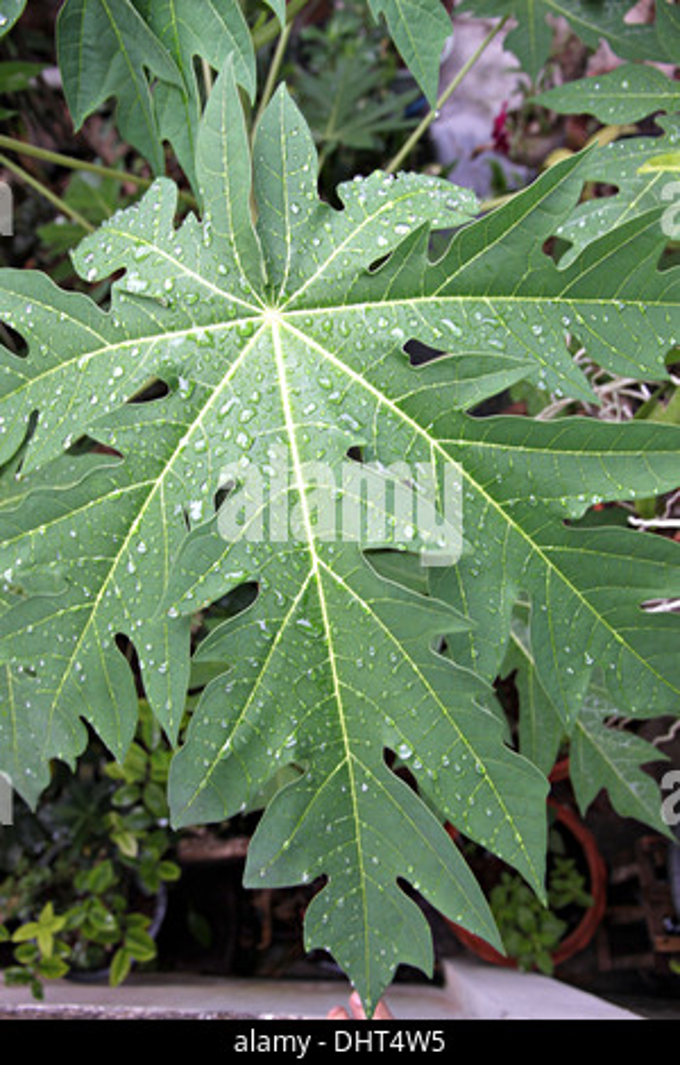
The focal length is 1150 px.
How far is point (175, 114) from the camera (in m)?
0.839
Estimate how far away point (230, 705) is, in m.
0.723
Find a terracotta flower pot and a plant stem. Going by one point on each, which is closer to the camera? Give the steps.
Terracotta flower pot: pixel (588, 914), depth: about 126.4 cm
Plant stem: pixel (443, 100), depth: about 96.3 cm
Compare the depths: 96.3 < 126.4
Closer: plant stem
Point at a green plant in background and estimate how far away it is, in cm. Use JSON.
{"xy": [536, 916], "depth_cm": 123.9}
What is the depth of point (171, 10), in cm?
80.2
